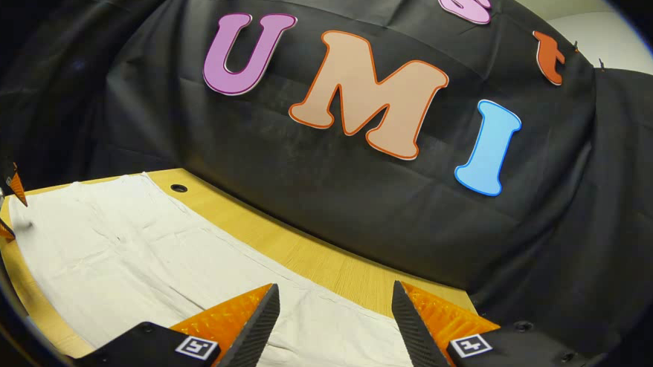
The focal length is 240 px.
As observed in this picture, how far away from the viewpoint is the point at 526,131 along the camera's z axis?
1.634 feet

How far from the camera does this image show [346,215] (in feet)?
2.00

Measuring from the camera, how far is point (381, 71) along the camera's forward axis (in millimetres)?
507

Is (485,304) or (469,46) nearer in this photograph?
(469,46)

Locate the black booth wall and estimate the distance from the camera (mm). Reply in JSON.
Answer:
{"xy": [342, 210], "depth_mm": 609}

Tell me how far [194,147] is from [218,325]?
0.71 metres

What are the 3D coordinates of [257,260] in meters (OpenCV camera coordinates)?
(-0.136, 0.171, 0.432)

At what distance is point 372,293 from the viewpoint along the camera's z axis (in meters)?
0.47

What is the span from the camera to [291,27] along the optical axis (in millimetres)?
492

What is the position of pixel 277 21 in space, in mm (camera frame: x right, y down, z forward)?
(-136, -494, 488)

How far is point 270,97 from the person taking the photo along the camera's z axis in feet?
1.84

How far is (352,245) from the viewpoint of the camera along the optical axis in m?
0.63

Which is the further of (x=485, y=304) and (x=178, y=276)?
(x=485, y=304)

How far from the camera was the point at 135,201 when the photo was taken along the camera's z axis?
0.41m

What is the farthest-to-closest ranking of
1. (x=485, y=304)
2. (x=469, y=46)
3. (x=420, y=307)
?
(x=485, y=304) > (x=469, y=46) > (x=420, y=307)

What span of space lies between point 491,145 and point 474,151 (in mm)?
58

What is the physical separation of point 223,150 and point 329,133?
1.029 ft

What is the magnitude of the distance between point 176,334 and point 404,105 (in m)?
0.59
